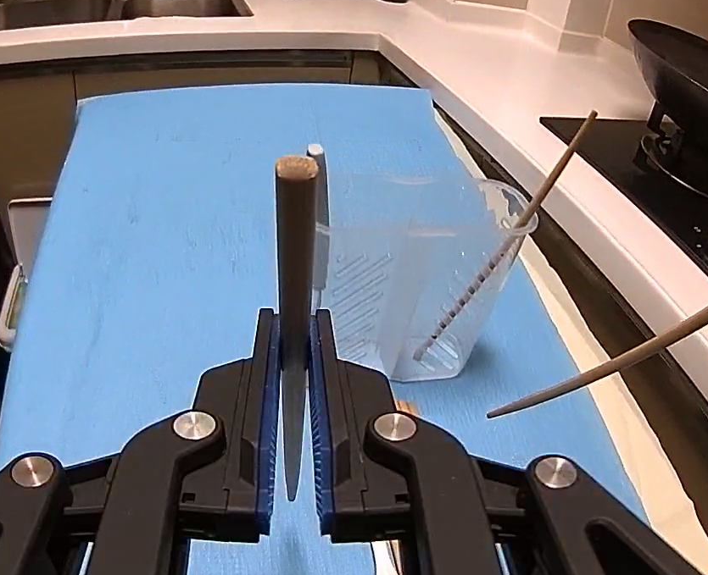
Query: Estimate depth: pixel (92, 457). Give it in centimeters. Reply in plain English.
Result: Pixel (92, 457) sits 30.9 cm from the camera.
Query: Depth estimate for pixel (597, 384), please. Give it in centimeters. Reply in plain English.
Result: The camera is separated from pixel (597, 384) by 42.6 cm.
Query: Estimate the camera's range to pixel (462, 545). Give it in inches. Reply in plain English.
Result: The distance from the camera to pixel (462, 545) is 2.4 in.
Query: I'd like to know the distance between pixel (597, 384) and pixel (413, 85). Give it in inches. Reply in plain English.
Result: Taking depth into account, pixel (597, 384) and pixel (413, 85) are 24.5 in apart.
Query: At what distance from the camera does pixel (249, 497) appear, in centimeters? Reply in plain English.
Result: Pixel (249, 497) appears at a camera distance of 7.3 cm.
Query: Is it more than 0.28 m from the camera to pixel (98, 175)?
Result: yes
